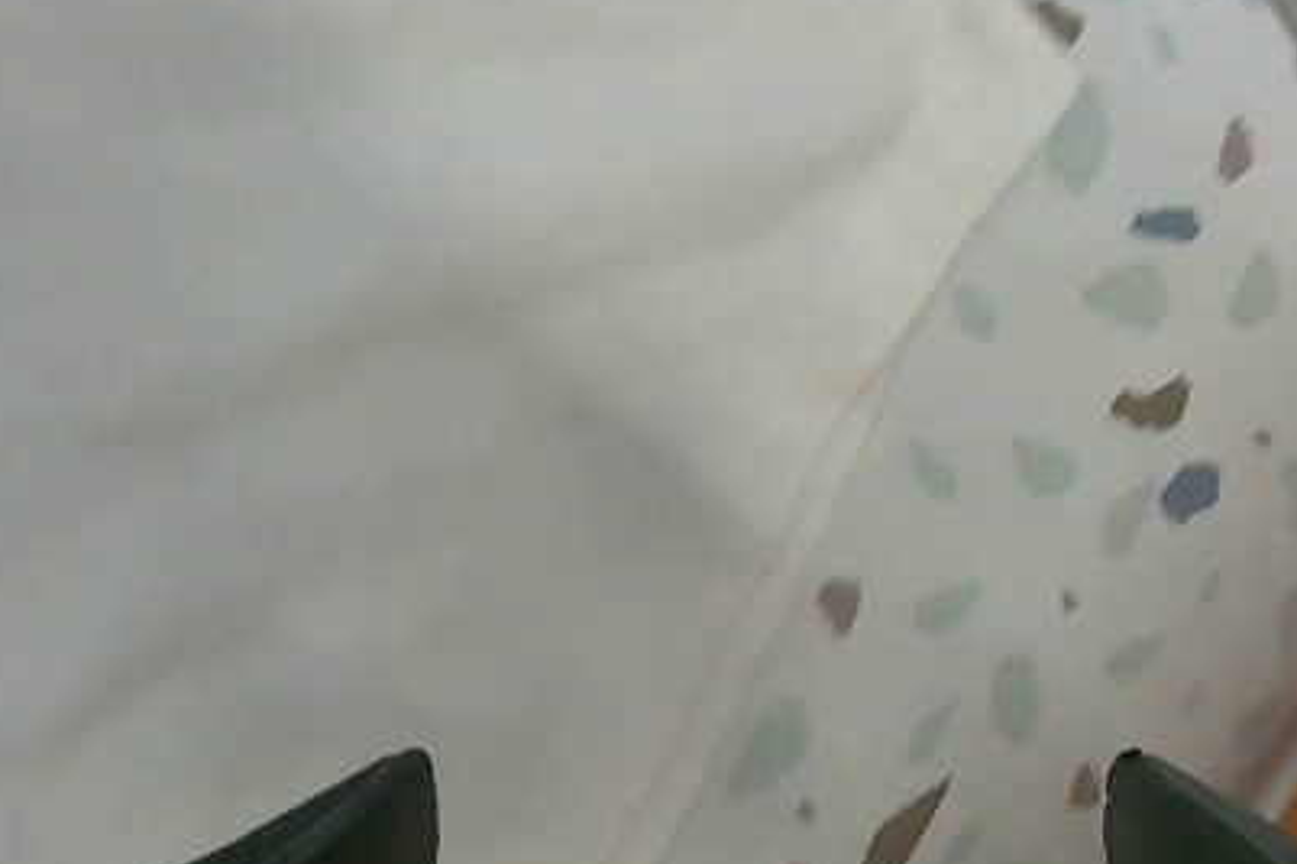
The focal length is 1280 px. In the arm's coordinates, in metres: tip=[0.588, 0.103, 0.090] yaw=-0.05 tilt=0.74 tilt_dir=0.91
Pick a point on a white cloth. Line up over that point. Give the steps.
White cloth: pixel (318, 279)
Spot straight below the gripper: (575, 625)
Gap right in the image ~ -0.035 m
Gap up in the image ~ 0.055 m
Image right, in the arm's axes = (cos(yaw), sin(yaw)) = (cos(-0.05), sin(-0.05)) = (0.999, -0.050)
Image up, in the arm's axes = (-sin(yaw), cos(yaw)) = (0.050, 0.999)
Move = gap right * image right + gap up * image up = -0.035 * (0.999, -0.050) + 0.055 * (0.050, 0.999) = (-0.032, 0.057) m
Goal = tip + move = (0.588, 0.103) + (-0.032, 0.057) = (0.556, 0.160) m
Length of the move = sqrt((-0.032)**2 + 0.057**2) = 0.065 m
Lined up before the move (within 0.02 m)? 0.065 >= 0.02, so no
